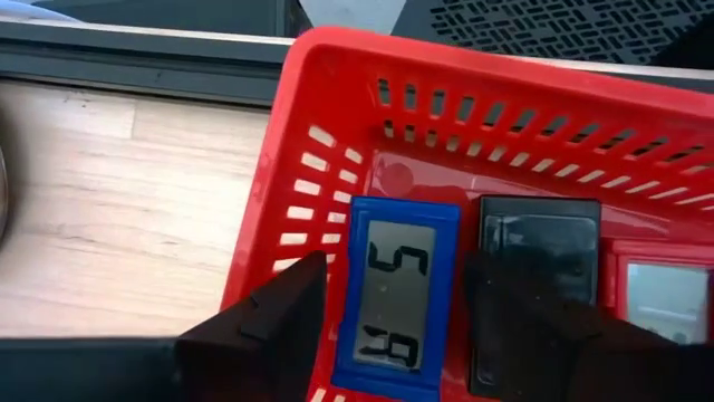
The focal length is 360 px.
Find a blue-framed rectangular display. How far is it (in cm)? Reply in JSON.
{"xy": [396, 298], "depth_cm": 10.3}
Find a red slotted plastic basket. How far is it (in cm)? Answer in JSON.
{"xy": [336, 168], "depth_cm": 11.6}
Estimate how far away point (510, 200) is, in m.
0.111
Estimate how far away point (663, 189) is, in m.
0.109
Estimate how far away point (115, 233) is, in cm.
15.6
